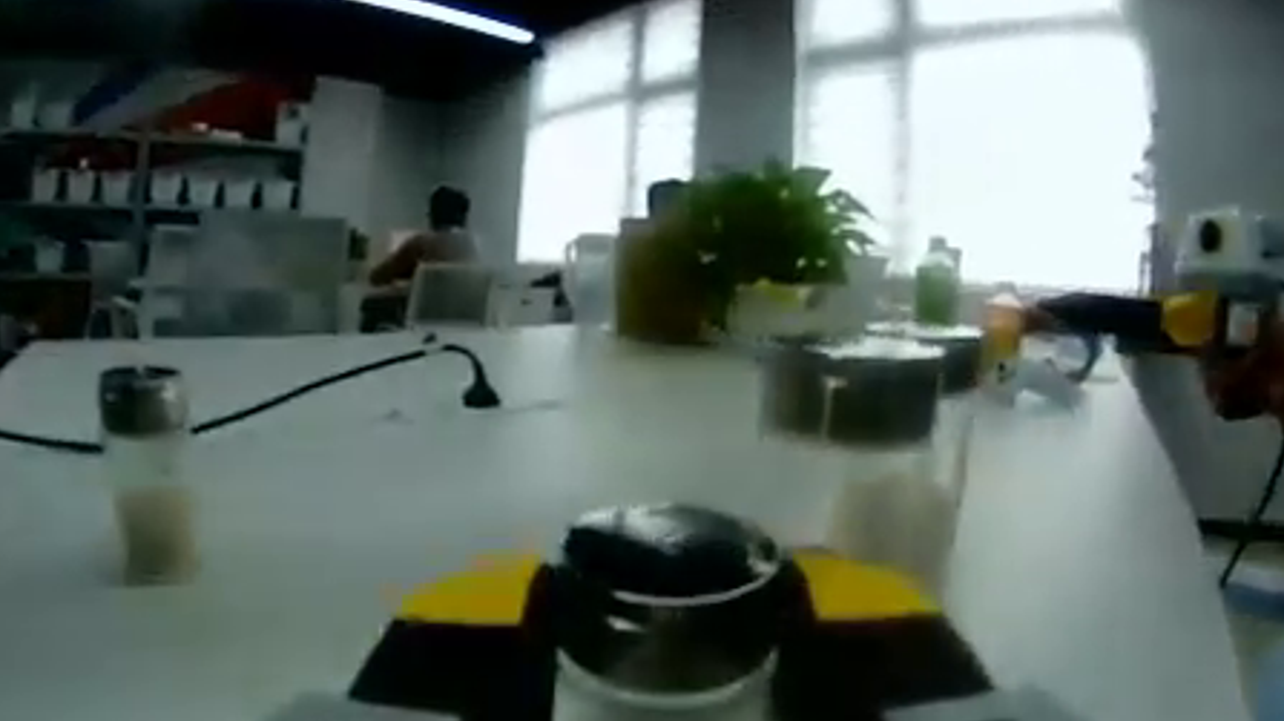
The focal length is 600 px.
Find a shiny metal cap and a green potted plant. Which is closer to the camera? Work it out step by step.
Shiny metal cap: pixel (639, 621), depth ≈ 8.8 cm
Green potted plant: pixel (774, 222), depth ≈ 106.6 cm
Compare the depths: 8.8 < 106.6
Answer: shiny metal cap
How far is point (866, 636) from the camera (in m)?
0.073
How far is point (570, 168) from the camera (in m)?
4.211
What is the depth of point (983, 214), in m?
2.325
